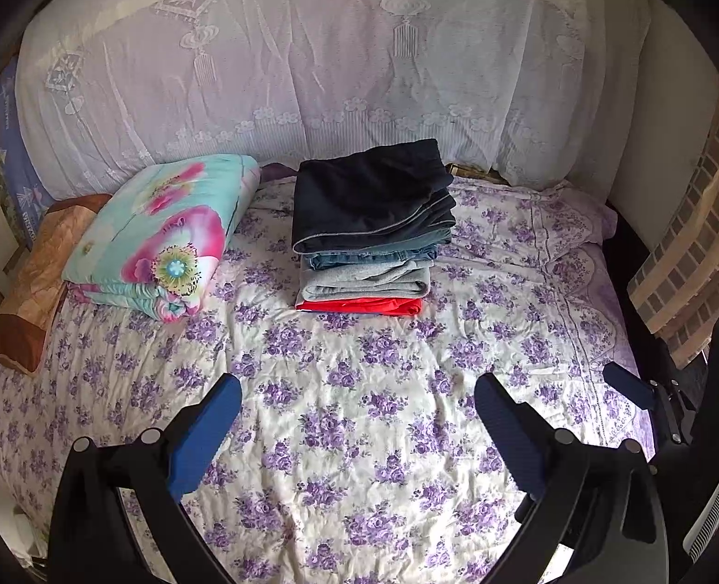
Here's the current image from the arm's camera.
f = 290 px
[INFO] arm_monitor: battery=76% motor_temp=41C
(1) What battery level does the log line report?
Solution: 76%
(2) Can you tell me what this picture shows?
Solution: Robot gripper jaws are open over a bed with a purple floral cover, where a folded quilt and a neat stack of folded clothes sit near a pale lace-like curtain.
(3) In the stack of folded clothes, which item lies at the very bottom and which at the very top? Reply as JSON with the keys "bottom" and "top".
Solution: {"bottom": "red folded cloth", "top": "black folded garment"}
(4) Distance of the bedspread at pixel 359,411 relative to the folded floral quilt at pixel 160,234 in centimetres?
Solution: 47.5
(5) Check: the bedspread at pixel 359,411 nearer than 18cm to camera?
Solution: no
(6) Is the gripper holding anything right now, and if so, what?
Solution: No, nothing
